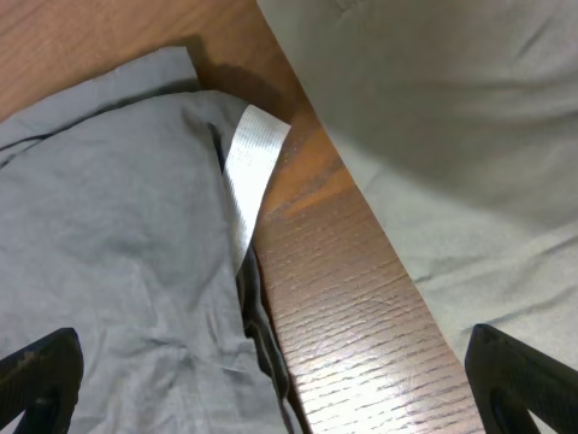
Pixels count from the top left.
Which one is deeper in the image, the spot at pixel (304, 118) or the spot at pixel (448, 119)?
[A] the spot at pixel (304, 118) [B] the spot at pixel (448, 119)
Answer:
[A] the spot at pixel (304, 118)
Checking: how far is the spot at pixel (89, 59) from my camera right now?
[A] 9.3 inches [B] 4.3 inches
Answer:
[A] 9.3 inches
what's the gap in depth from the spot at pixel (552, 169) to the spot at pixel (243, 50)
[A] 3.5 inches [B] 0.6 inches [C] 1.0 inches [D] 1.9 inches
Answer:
[D] 1.9 inches
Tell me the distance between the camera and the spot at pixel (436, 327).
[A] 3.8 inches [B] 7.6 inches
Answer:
[B] 7.6 inches
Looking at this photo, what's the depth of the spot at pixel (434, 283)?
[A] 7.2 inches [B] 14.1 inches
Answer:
[A] 7.2 inches
